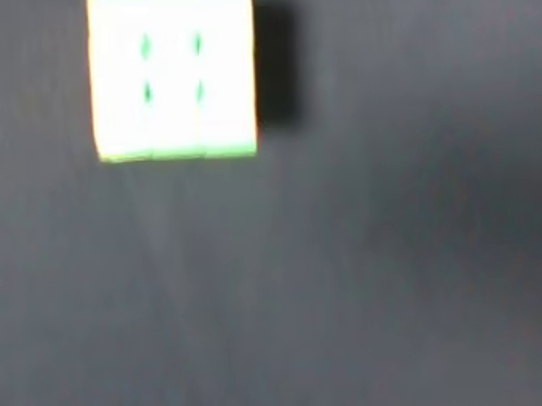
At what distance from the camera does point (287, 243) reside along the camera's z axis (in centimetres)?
38.4

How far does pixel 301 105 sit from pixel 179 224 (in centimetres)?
6.9

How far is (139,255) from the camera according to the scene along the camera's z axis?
1.239 ft

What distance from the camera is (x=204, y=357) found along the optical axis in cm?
38.6

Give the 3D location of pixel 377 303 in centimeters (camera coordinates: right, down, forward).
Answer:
(4.3, 4.1, 39.1)

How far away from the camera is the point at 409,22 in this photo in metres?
0.379

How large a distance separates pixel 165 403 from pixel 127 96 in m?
0.136

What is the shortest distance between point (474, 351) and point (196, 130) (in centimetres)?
15.7

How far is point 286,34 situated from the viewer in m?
0.374

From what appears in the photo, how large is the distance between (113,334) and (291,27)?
0.143m

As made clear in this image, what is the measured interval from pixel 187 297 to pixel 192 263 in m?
0.014

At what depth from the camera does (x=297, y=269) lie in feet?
1.265

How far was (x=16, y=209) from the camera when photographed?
370mm

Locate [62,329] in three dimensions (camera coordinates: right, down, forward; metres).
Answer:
(-0.084, 0.051, 0.378)

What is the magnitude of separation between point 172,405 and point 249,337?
0.042 meters

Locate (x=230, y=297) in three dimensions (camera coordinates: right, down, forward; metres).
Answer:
(-0.016, 0.038, 0.384)

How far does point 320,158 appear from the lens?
1.250 feet

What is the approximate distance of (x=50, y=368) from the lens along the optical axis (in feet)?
1.244
